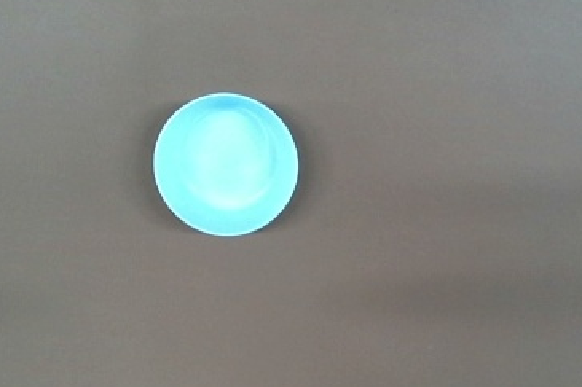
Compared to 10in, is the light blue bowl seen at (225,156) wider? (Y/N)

N

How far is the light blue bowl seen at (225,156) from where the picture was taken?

55cm

